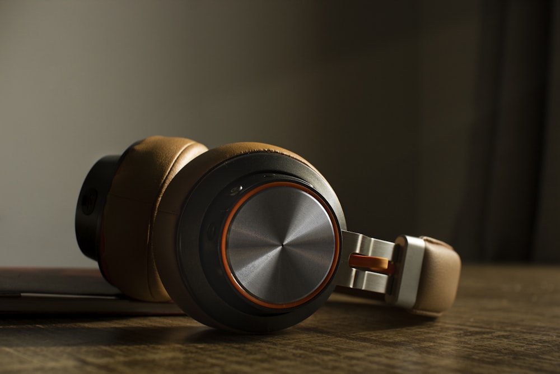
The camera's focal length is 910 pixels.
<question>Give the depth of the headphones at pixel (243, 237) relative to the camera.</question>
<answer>Roughly 15.6 inches.</answer>
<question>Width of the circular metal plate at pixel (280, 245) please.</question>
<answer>Roughly 2.2 inches.</answer>
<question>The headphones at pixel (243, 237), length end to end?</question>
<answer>Roughly 6.9 inches.</answer>
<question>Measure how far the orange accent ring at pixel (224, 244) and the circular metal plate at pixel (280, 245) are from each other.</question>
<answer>Roughly 1.0 inches.</answer>
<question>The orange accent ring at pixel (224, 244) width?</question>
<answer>Roughly 2.2 inches.</answer>
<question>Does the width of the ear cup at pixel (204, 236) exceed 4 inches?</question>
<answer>No.</answer>
